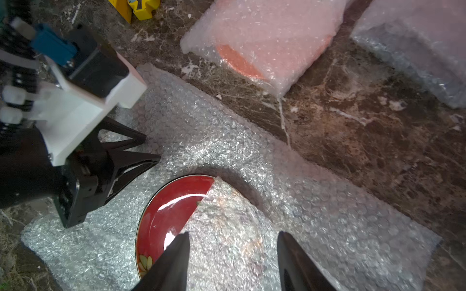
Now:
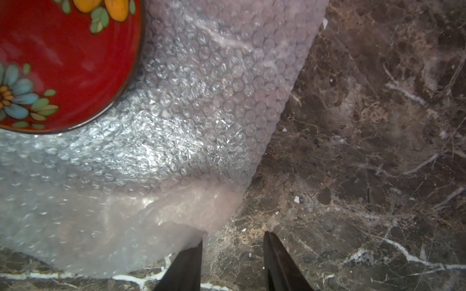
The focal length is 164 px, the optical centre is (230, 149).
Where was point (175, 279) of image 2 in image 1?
on the gripper
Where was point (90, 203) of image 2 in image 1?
out of view
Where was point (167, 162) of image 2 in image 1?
out of view
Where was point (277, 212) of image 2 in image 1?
out of view
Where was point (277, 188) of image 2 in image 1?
out of view
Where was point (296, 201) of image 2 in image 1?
out of view
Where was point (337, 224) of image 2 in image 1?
out of view
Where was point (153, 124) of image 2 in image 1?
out of view
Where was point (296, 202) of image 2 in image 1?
out of view
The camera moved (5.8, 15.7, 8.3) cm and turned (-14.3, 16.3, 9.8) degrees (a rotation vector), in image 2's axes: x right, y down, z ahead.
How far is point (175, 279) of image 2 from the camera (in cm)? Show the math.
Same point in image 1: it moves with the camera, so can't triangulate
Depth by eye ≈ 6.3 cm
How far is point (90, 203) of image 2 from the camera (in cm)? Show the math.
Same point in image 1: out of view, so can't triangulate
Depth by eye ≈ 14.8 cm
